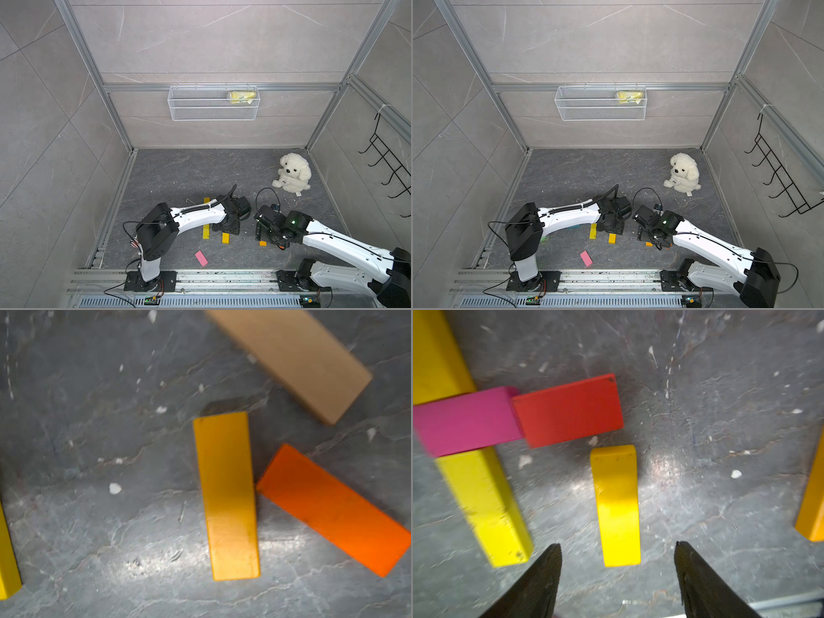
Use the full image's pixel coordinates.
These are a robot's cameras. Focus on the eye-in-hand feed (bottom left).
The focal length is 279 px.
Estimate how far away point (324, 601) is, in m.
0.185
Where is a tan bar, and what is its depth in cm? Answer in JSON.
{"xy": [285, 334], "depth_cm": 14.1}
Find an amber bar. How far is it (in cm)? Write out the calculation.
Position in the image: (228, 498)
Opposite edges: (219, 415), (236, 579)
Apparent span = √((236 - 219)² + (579 - 415)²) = 165 px
Real span ≈ 9.1 cm
Depth = focal length · real span / apparent span = 279 · 9.1 / 165 = 15.4 cm
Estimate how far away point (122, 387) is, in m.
0.166
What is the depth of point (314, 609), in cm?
18.6
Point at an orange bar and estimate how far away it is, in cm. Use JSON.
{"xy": [335, 508], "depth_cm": 15.7}
